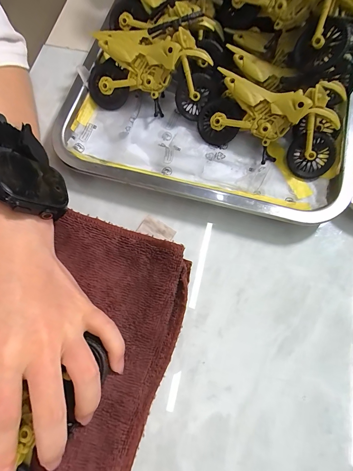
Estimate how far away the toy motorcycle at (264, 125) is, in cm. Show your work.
Edge pixels: (198, 119), (335, 144)
Actual size ≈ 12.2 cm
Size in pixels = √((335 − 198)² + (144 − 119)²) = 139 px
Focal length ≈ 270 px
Distance = focal length × actual size / size in pixels = 270 × 12.2 / 139 = 23.7 cm
